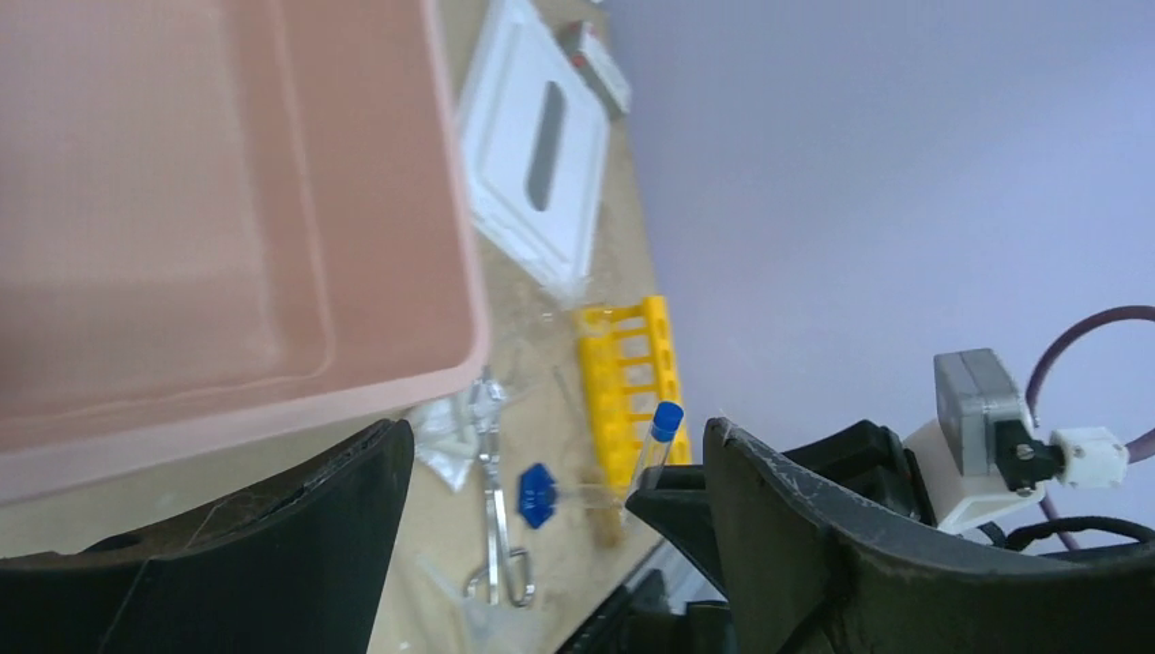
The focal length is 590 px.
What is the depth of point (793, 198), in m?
0.740
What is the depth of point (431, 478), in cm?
42.9
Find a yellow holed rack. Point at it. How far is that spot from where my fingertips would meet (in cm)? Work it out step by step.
Where the fingertips would meet: at (555, 431), depth ≈ 14.8 cm
Yellow holed rack: at (604, 360), depth ≈ 64.5 cm
Ahead = object depth − fingertip depth = 64.5 − 14.8 = 49.7 cm
Right of the fingertips ≈ 2.7 cm
Down from the fingertips ≈ 0.5 cm
Total distance = √(ahead² + right² + down²) = √(49.7² + 2.7² + 0.5²) = 49.8 cm
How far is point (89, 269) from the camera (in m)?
0.268
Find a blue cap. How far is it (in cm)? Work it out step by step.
Location: (535, 483)
Edges: (537, 463), (537, 527)
Apparent span = 527 − 463 = 64 px
Physical span ≈ 5.6 cm
Distance = focal length × physical span ÷ apparent span = 590 × 5.6 ÷ 64 = 51.6 cm
